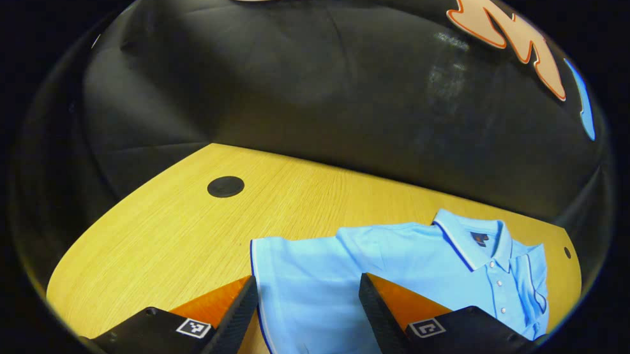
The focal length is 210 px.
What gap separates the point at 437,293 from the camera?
13.5cm

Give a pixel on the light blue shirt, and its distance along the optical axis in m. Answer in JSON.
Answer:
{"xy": [413, 266], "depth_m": 0.166}

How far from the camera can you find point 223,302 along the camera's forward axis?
0.089 meters

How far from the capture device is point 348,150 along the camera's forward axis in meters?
0.308

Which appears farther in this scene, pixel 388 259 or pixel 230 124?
pixel 230 124

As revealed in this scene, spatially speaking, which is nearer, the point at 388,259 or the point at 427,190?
the point at 388,259

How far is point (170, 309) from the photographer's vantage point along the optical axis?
0.310ft

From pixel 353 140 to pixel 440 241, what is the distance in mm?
198

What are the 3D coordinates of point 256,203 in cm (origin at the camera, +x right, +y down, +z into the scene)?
(-6.8, 3.5, 22.8)

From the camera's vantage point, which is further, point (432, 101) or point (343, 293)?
point (432, 101)

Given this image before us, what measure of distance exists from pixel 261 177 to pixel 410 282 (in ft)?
0.776

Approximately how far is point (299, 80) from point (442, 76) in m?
0.195

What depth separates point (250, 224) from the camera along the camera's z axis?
7.77 inches

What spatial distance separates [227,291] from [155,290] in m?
0.081

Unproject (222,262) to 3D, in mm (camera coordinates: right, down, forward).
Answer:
(-81, 83, 150)

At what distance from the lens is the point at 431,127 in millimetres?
249

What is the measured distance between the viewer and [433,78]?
0.205 metres

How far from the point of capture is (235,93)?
11.04 inches
